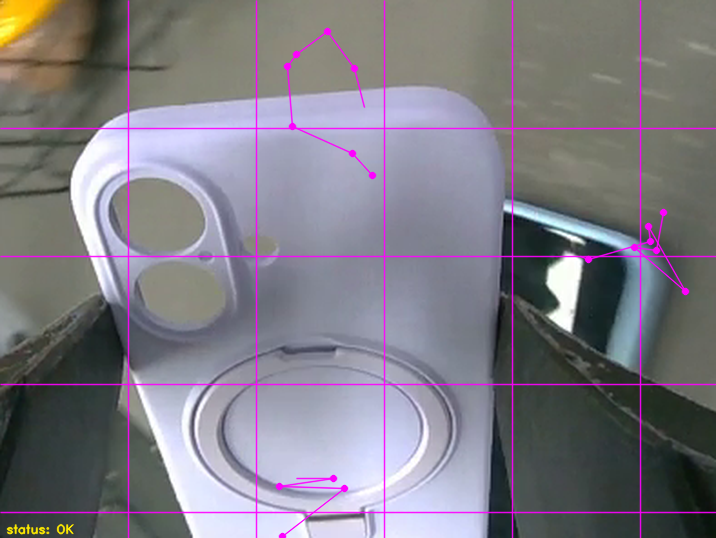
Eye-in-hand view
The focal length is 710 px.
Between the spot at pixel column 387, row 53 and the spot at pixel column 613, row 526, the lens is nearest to the spot at pixel column 613, row 526.
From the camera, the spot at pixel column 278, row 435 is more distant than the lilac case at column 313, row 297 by 0.8 inches.
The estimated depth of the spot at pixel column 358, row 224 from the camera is 4.8 inches.
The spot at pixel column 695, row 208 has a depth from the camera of 9.1 inches.
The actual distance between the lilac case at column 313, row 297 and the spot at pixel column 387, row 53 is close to 8.6 inches.
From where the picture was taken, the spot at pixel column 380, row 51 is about 12.8 inches away.
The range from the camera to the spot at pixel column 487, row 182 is 4.7 inches.
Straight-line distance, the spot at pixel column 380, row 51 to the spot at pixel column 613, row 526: 10.7 inches.
